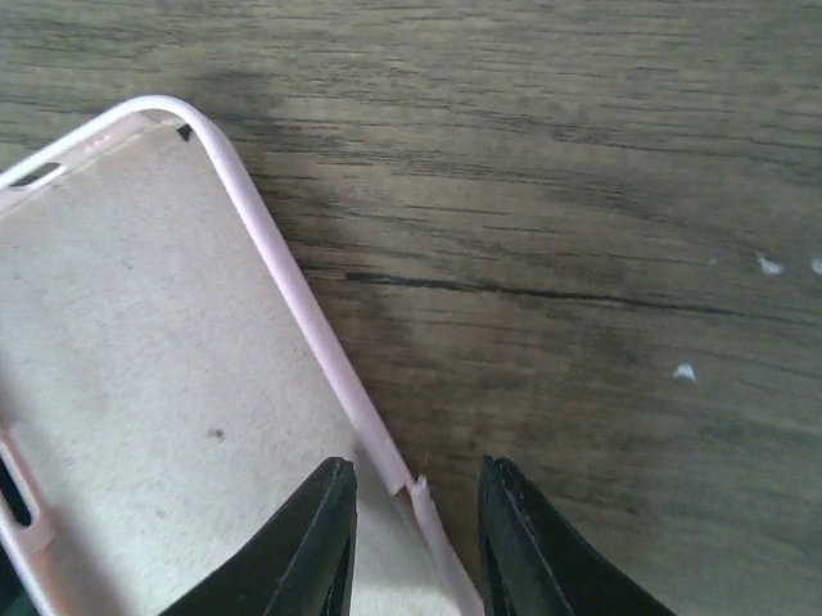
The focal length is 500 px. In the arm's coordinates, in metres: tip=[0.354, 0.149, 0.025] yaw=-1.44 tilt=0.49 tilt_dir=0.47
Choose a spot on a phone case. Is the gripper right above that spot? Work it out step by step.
Phone case: pixel (154, 334)
Where the gripper would land: (423, 476)
Offset right in the picture ≈ -0.065 m
Offset up in the picture ≈ 0.029 m
Picture right, in the arm's axes = (cos(yaw), sin(yaw)) = (cos(-1.44), sin(-1.44)) = (0.130, -0.991)
Picture up, in the arm's axes = (-sin(yaw), cos(yaw)) = (0.991, 0.130)
Move = offset right × picture right + offset up × picture up = -0.065 × (0.130, -0.991) + 0.029 × (0.991, 0.130) = (0.020, 0.068) m
Goal = tip + move = (0.354, 0.149) + (0.020, 0.068) = (0.374, 0.217) m
Distance to move = √(0.020² + 0.068²) = 0.071 m
Lined up (within 0.02 m)? 0.071 ≥ 0.02, so no
